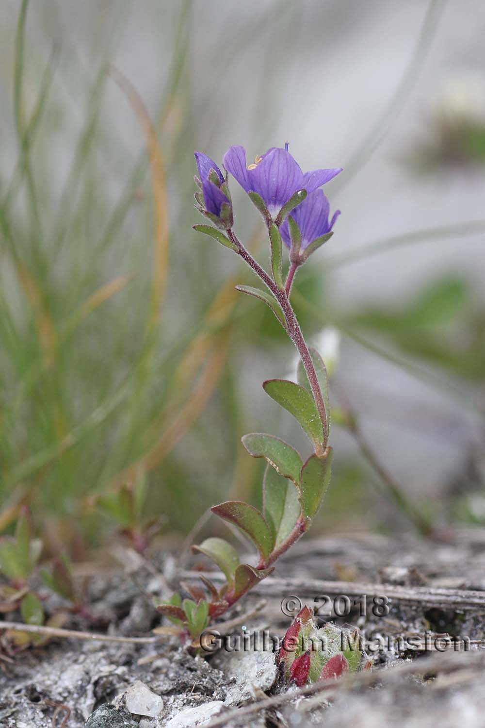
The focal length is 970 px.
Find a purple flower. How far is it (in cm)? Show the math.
Pixel: (274, 175)
Opposite edges: (225, 167), (331, 178)
Apparent size = √((331 - 225)² + (178 - 167)²) = 107 px
Physical size ≈ 1.1 cm
Distance = focal length · physical size / apparent size = 970 · 1.1 / 107 = 10.0 cm
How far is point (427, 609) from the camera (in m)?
0.12
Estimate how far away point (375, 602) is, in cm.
12.0
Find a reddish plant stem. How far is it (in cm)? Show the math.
Pixel: (291, 333)
Opposite edges: (230, 230), (326, 448)
Apparent size = √((326 - 230)² + (448 - 230)²) = 238 px
Physical size ≈ 2.6 cm
Distance = focal length · physical size / apparent size = 970 · 2.6 / 238 = 10.6 cm
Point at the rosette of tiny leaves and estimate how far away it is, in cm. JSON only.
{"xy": [319, 651], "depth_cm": 10.4}
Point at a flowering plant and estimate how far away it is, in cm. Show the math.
Pixel: (300, 399)
Opposite edges: (195, 639), (285, 148)
Apparent size = √((285 - 195)² + (639 - 148)²) = 499 px
Physical size ≈ 5.5 cm
Distance = focal length · physical size / apparent size = 970 · 5.5 / 499 = 10.7 cm
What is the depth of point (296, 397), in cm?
10.5
